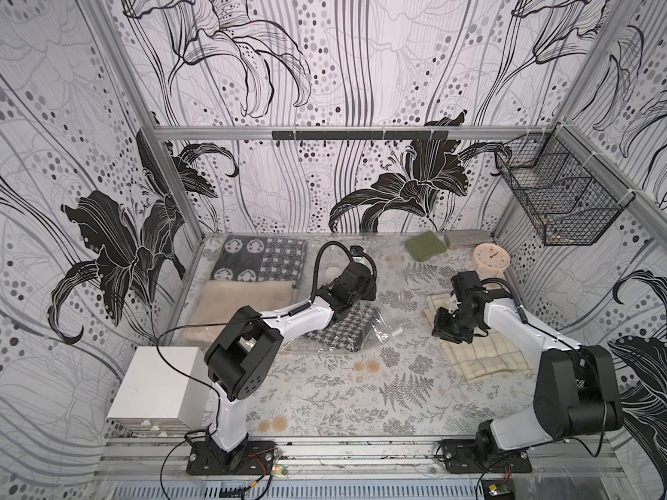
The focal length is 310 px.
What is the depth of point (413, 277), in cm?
110.1
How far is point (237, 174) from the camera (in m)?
1.073
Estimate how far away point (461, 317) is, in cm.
75.1
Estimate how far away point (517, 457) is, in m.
0.686
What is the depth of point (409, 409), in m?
0.826
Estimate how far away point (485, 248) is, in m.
1.148
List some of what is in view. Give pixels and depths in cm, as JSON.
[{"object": "black patterned folded cloth", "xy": [238, 258], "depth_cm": 113.4}, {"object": "green folded scarf", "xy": [422, 246], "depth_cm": 114.9}, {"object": "pink round clock", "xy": [489, 256], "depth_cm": 112.8}, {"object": "black wire basket", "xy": [560, 190], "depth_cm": 90.2}, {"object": "white box", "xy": [172, 388], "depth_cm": 72.4}]
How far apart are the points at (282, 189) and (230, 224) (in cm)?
27.5
